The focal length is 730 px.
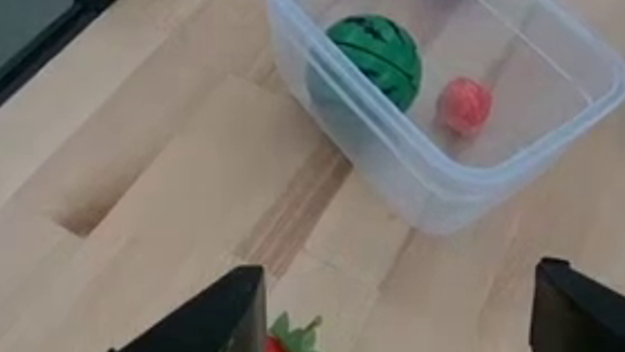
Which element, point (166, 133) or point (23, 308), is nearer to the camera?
point (23, 308)

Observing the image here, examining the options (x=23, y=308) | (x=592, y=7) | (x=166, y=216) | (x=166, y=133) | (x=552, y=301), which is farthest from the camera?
(x=592, y=7)

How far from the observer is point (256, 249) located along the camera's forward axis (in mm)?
359

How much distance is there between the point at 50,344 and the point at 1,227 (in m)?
0.07

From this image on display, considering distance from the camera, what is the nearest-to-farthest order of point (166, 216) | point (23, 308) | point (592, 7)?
1. point (23, 308)
2. point (166, 216)
3. point (592, 7)

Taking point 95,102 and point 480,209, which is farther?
point 95,102

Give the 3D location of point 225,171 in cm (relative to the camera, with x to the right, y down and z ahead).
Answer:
(-4.6, -0.2, 38.4)

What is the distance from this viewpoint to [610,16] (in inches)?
18.81

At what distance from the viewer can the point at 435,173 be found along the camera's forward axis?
0.30 metres

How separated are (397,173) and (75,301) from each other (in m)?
0.16

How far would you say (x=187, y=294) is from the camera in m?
0.34

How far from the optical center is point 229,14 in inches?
17.57

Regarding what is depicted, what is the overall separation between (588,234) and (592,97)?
7.4 centimetres

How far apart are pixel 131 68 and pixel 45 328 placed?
6.22 inches

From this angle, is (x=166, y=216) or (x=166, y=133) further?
(x=166, y=133)

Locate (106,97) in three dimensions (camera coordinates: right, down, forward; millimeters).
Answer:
(-114, -43, 403)

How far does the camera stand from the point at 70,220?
14.16 inches

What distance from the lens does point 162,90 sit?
40.9 cm

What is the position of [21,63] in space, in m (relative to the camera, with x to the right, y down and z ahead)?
(-0.165, -0.063, 0.411)

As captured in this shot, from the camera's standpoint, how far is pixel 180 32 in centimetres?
43.4

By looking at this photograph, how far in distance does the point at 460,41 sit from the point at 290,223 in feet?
0.50

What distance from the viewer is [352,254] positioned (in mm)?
363

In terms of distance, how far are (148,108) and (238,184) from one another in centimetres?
7.0
